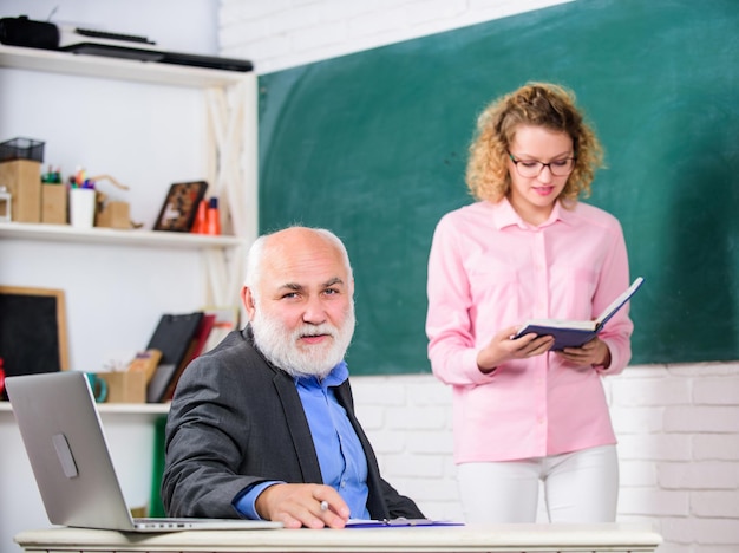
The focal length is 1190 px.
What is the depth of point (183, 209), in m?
4.836
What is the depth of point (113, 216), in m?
4.652
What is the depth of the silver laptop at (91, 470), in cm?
166.7
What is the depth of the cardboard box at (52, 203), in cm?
450.4
